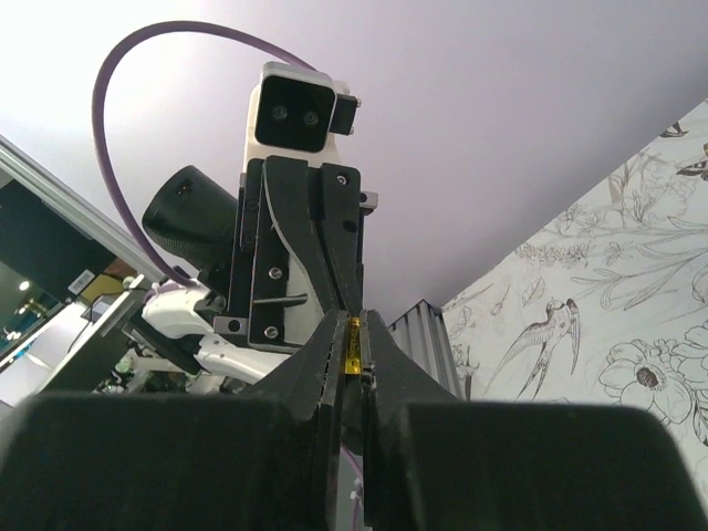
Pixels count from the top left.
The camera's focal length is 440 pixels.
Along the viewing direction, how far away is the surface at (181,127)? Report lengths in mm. 657 mm
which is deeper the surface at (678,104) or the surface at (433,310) the surface at (433,310)
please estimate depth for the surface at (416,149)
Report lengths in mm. 650 mm
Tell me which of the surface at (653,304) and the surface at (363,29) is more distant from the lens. the surface at (363,29)
